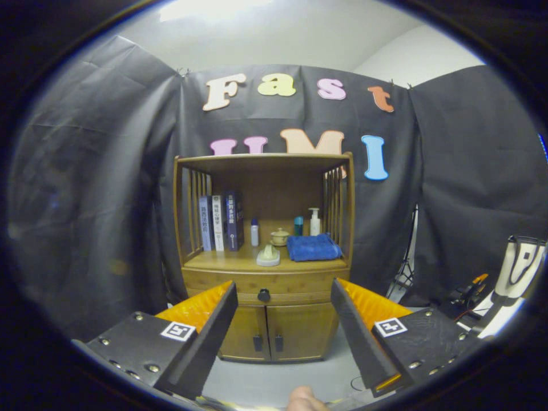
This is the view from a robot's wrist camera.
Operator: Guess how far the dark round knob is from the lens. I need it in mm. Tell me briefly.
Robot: Estimated at 496 millimetres.
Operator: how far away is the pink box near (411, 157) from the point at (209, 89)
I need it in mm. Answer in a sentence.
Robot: I can't see the pink box here.
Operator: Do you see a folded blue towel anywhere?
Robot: yep
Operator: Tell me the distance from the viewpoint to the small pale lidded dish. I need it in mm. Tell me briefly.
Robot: 570 millimetres, roughly.
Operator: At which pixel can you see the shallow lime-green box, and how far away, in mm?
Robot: There isn't a shallow lime-green box in this view.
